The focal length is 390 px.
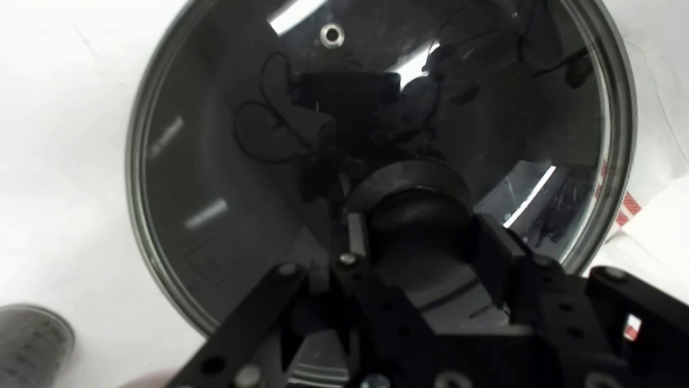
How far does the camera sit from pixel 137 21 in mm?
253

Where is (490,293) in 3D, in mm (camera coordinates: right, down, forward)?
(54, 36, 147)

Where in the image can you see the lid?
(215, 140)

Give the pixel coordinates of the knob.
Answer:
(420, 213)

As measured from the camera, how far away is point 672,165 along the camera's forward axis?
359mm

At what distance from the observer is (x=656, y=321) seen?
0.333ft

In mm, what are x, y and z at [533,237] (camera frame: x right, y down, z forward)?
(110, 24, 231)

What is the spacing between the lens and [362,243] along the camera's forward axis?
137mm

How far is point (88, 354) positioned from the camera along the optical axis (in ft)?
1.114

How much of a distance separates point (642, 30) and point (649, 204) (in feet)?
0.535

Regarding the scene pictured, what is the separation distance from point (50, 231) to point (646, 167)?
49.7 cm

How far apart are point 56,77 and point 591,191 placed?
336mm

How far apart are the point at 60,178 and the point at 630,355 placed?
1.101 ft

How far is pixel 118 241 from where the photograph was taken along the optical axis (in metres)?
0.305

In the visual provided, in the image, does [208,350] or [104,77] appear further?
[104,77]

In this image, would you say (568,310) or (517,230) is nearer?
(568,310)

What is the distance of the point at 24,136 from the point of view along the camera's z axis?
267mm

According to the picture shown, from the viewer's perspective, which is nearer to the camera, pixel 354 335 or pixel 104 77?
pixel 354 335

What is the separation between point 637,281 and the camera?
11.6 cm
